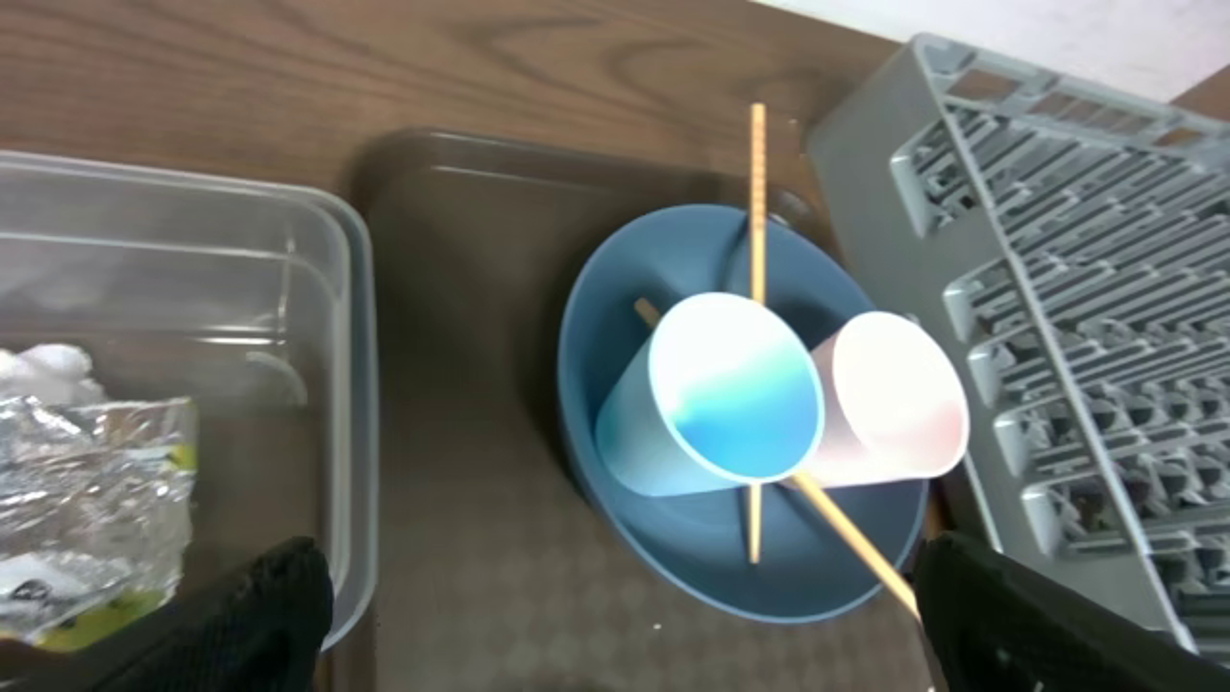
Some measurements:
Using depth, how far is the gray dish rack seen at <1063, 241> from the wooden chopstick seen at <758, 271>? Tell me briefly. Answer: roughly 0.316 m
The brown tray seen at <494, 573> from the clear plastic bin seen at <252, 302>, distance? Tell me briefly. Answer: It's about 0.144 m.
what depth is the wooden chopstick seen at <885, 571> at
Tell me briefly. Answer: 0.258 m.
